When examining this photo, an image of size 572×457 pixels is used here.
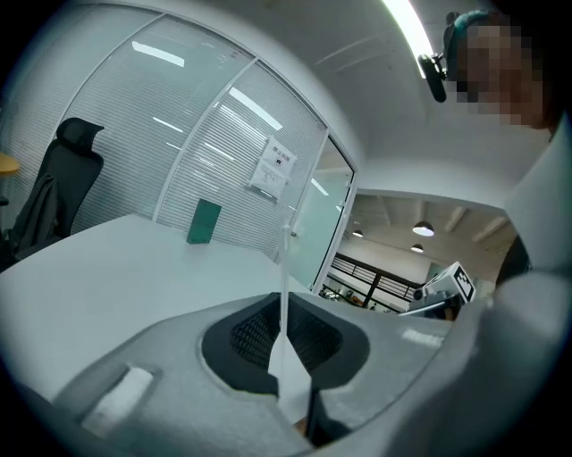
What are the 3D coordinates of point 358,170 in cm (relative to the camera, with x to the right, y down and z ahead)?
(127.0, -96.1, 204.4)

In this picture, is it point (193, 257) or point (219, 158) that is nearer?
point (193, 257)

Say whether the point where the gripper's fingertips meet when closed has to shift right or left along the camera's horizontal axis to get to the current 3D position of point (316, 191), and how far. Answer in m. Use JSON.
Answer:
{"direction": "right", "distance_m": 0.423}

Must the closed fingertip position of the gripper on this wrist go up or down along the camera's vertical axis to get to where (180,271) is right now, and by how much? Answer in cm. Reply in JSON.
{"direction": "down", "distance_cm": 10.4}

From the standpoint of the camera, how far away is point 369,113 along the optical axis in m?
1.776

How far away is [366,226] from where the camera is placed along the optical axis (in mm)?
5303

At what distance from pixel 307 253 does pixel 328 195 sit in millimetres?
925

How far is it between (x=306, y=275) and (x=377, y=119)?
310.2 cm

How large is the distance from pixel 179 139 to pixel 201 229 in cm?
65.8

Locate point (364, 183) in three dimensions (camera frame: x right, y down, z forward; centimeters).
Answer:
(134.9, -73.9, 203.8)

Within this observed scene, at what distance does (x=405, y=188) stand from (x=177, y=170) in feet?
8.539

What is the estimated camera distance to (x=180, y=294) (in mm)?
290

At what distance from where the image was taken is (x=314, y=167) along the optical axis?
1.445m

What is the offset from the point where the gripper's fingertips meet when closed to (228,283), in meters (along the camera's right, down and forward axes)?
(-0.222, 0.163, 0.361)

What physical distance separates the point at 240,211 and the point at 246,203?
0.074 meters

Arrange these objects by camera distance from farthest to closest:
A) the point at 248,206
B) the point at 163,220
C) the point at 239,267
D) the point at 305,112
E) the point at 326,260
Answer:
1. the point at 326,260
2. the point at 305,112
3. the point at 248,206
4. the point at 163,220
5. the point at 239,267

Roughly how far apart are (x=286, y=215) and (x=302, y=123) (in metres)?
1.027

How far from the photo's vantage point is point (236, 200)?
3.358ft

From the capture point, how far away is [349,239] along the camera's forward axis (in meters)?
5.664

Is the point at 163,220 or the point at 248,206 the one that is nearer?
the point at 163,220

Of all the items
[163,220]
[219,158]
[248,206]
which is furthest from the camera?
[248,206]

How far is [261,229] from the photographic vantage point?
121.2 cm

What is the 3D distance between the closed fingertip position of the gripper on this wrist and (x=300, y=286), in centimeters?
66.9

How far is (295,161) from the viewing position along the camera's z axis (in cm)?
127.0

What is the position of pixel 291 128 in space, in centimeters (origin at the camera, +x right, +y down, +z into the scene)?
(7.3, -98.9, 118.4)

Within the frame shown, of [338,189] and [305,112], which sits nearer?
[305,112]

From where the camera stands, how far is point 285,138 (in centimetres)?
116.7
